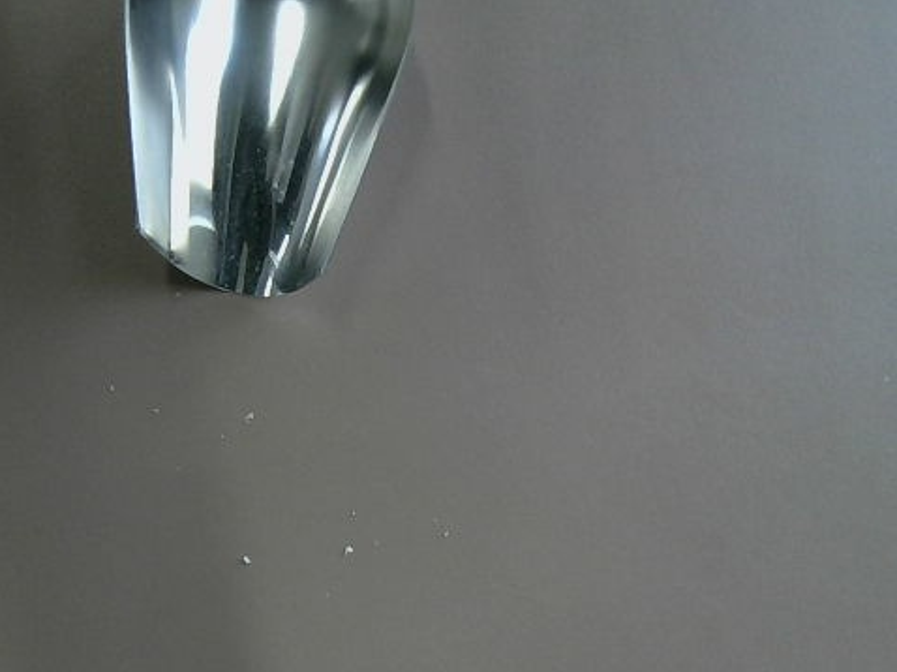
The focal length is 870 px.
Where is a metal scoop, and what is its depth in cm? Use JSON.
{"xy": [263, 70], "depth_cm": 30.3}
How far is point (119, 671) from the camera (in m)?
0.333
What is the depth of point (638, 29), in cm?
33.4
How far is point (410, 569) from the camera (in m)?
0.337
